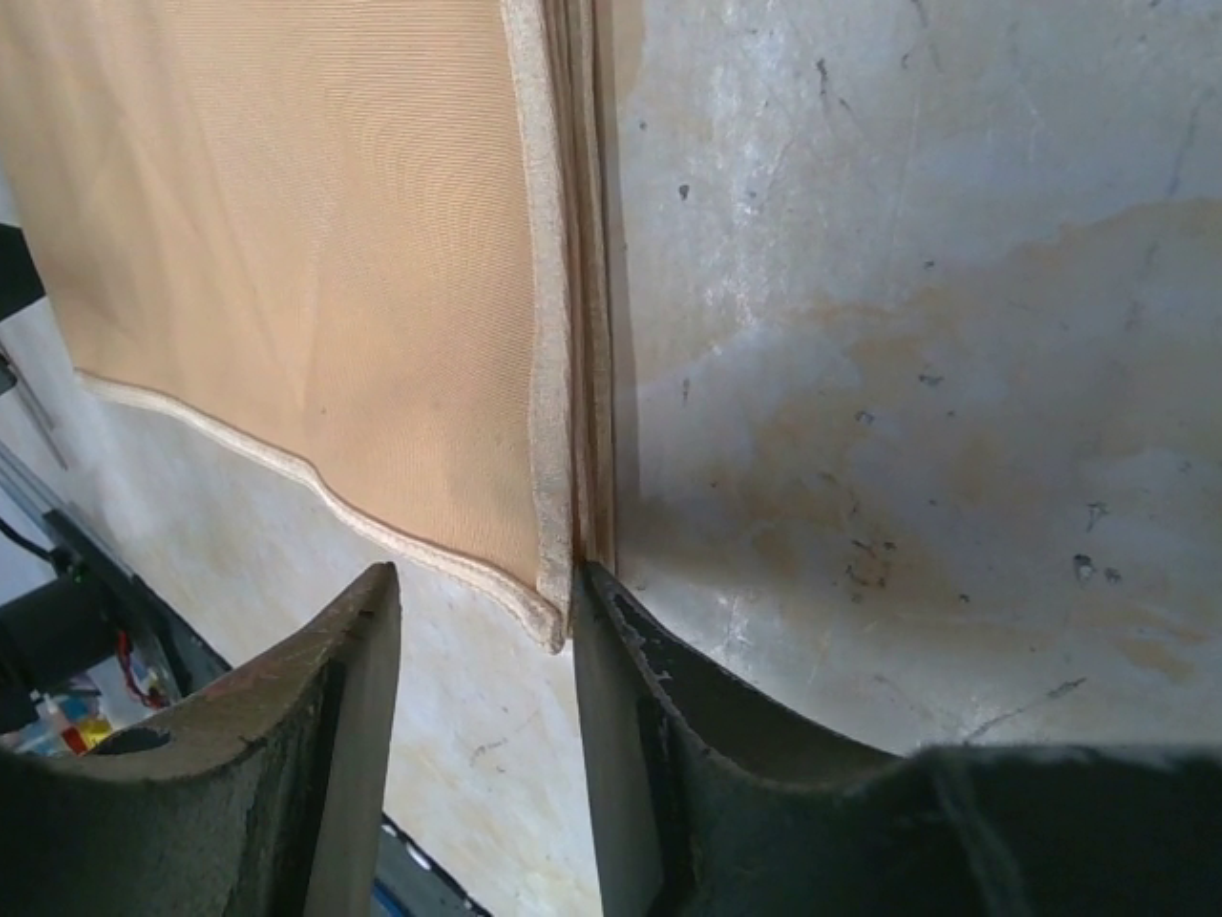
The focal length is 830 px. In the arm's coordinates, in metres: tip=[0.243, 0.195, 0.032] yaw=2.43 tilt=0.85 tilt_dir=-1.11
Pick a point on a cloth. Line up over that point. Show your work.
Cloth: at (302, 167)
Spot straight below the gripper: (540, 544)
Error right in the picture ~ -0.071 m
Error up in the picture ~ 0.056 m
Picture right, in the arm's axes = (cos(yaw), sin(yaw)) = (cos(2.43), sin(2.43)) = (-0.757, 0.653)
Picture up, in the arm's axes = (-sin(yaw), cos(yaw)) = (-0.653, -0.757)
Move = error right * picture right + error up * picture up = -0.071 * (-0.757, 0.653) + 0.056 * (-0.653, -0.757) = (0.017, -0.089) m
Goal = tip + move = (0.243, 0.195) + (0.017, -0.089) = (0.260, 0.106) m
Length of the move = sqrt(0.017**2 + (-0.089)**2) = 0.091 m
Already lined up (within 0.02 m)? 0.091 >= 0.02, so no
